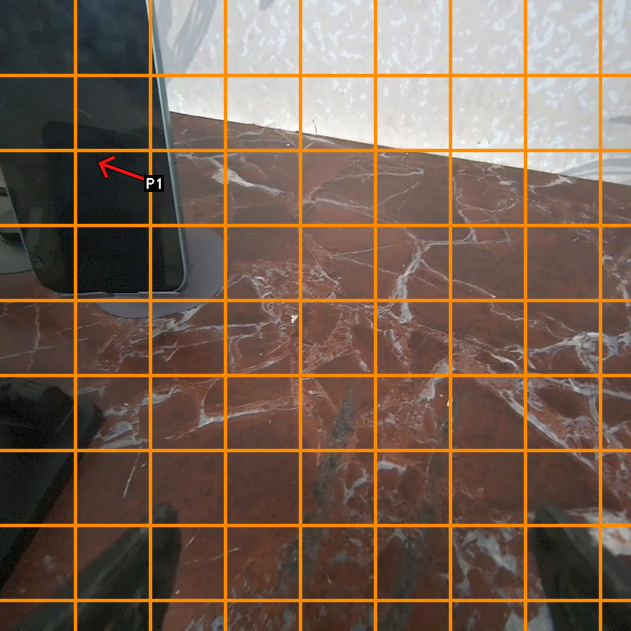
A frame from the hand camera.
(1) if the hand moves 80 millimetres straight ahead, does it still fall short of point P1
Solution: yes
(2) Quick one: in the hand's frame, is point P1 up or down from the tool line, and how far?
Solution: 74 millimetres up
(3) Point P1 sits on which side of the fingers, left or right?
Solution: left
